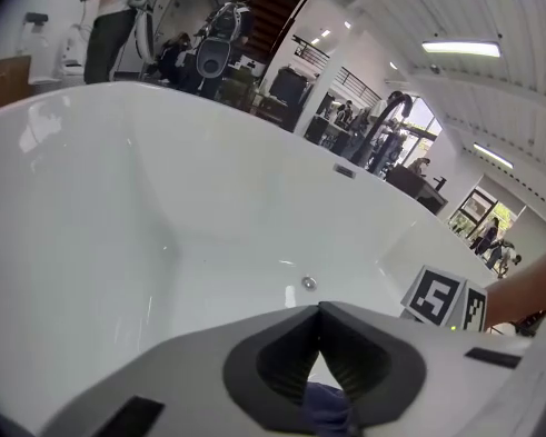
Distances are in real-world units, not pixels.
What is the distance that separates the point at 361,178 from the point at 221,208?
503 mm

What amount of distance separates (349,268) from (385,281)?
0.273 meters

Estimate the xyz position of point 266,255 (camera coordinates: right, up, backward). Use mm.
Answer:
(-29, -149, -685)

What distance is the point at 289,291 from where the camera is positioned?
0.621 metres

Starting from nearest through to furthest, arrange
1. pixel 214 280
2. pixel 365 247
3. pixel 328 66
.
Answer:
pixel 214 280 < pixel 365 247 < pixel 328 66

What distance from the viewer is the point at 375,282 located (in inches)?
31.08

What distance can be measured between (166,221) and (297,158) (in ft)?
1.523

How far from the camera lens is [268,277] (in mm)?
635

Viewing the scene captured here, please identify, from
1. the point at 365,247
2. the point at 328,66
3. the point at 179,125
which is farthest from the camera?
the point at 328,66

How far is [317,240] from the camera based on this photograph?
26.94 inches

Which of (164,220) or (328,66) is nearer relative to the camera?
(164,220)

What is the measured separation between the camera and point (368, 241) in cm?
73.8

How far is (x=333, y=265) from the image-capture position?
0.778 m

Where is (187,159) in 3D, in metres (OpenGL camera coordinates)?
(-0.245, 0.163, -0.455)

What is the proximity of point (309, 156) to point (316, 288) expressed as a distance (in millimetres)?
530

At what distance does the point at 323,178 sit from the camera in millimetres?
538

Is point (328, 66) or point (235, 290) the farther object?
point (328, 66)

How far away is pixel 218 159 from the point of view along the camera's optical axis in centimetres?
47.0

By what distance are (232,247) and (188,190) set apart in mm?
261

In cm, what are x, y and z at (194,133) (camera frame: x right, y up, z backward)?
(-21.7, 22.2, -42.1)

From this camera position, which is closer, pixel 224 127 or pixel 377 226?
pixel 224 127

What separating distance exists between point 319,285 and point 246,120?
0.672 m

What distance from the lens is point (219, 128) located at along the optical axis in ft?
1.391
